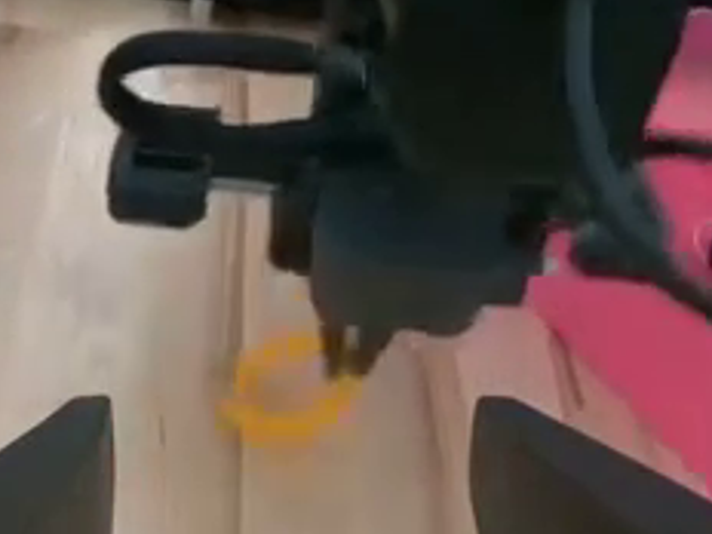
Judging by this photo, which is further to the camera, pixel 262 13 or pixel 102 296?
pixel 262 13

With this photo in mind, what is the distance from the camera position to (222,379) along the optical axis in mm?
401

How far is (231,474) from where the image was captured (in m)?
0.37

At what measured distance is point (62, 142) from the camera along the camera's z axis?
467 millimetres

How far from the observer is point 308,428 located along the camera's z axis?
0.40 metres

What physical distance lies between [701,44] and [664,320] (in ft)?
0.68

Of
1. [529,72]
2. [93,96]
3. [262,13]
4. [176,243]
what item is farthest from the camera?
[262,13]

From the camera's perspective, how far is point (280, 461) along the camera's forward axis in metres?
0.38

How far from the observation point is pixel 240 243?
17.76 inches

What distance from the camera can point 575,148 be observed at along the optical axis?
0.21m

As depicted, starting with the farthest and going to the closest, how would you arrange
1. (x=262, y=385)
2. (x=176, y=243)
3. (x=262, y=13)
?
(x=262, y=13) → (x=176, y=243) → (x=262, y=385)

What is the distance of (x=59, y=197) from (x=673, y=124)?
1.128 feet

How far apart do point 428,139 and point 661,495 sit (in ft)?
0.46

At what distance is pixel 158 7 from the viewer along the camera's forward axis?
55.4cm

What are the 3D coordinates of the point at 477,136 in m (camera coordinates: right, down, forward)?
(0.025, -0.028, 0.216)

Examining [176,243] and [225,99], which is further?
[225,99]

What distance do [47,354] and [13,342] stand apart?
15 millimetres

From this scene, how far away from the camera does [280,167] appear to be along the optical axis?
31.1 centimetres

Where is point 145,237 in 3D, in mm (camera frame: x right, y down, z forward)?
(-95, -13, 440)

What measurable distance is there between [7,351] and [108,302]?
4.9 centimetres

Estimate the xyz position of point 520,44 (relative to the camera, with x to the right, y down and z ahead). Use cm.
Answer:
(3.2, -4.5, 20.7)

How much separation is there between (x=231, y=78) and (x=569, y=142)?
338 millimetres

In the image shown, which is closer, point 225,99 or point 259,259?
point 259,259
